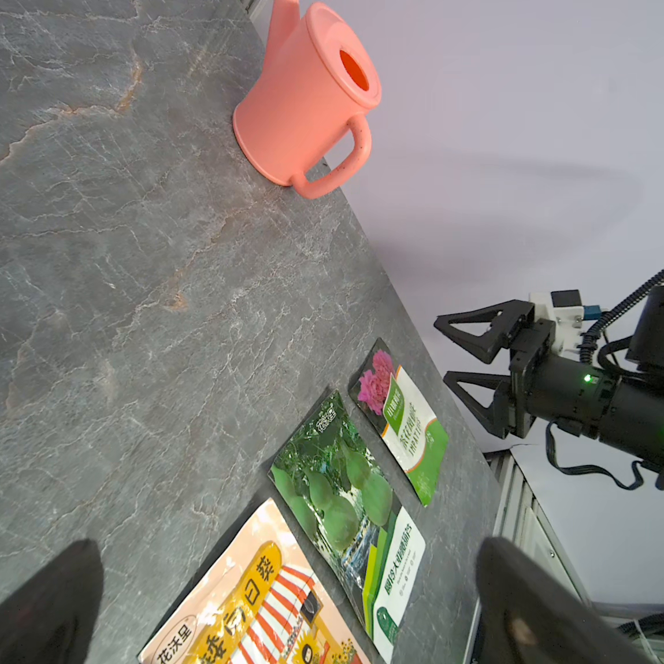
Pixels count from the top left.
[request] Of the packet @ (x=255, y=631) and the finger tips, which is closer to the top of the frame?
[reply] the finger tips
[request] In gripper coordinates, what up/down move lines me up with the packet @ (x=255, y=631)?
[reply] down by 6.9 inches
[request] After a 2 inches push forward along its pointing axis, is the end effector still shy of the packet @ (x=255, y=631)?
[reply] yes
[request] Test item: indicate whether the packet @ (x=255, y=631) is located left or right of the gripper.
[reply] left
